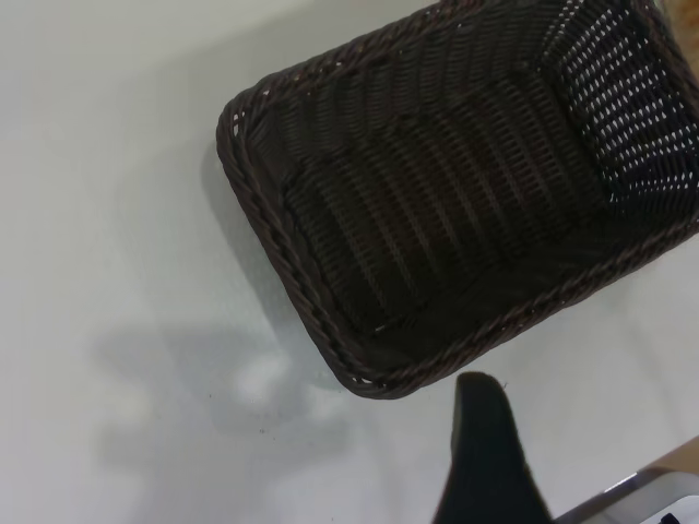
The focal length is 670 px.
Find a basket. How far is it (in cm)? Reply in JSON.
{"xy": [445, 179], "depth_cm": 49.0}
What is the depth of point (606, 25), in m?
0.451
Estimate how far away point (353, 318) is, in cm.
46.7
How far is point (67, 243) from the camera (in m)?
0.449
